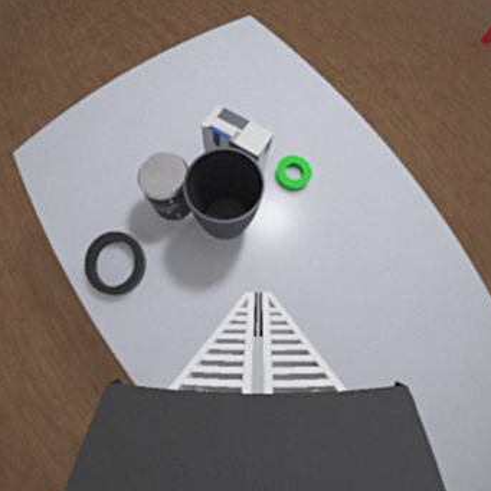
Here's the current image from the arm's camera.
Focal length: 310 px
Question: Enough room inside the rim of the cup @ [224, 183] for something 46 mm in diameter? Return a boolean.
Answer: true

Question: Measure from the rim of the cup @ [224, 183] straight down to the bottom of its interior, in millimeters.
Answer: 144

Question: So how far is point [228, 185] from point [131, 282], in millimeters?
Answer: 214

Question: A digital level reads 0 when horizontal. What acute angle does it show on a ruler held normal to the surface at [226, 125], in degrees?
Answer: 90

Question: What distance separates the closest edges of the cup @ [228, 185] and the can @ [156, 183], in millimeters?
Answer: 8

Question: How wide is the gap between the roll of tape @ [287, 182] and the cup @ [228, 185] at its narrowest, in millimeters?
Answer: 72

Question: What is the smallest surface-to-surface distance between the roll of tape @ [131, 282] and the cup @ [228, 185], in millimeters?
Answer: 105

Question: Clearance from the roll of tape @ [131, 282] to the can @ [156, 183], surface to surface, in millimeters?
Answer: 57

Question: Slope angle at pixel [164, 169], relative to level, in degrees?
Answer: 0

